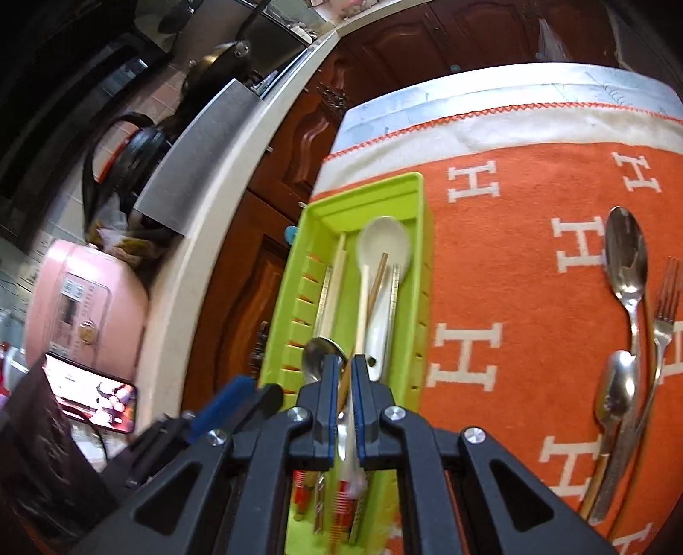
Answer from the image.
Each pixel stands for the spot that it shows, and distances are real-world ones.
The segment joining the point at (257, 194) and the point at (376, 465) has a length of forty centimetres.
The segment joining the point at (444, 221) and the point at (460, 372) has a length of twelve centimetres.
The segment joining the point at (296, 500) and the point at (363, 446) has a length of seventeen centimetres.
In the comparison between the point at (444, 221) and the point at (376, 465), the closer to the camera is the point at (376, 465).
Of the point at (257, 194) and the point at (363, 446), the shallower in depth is the point at (363, 446).
